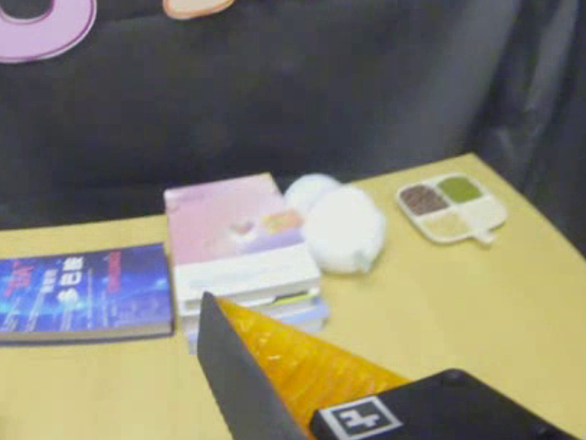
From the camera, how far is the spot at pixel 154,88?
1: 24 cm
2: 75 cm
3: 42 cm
2
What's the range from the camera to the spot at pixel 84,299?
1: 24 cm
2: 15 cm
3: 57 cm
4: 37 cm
3
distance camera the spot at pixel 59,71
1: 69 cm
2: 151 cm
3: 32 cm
1
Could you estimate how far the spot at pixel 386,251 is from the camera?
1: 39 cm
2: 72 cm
2
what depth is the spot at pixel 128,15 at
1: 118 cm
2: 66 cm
2
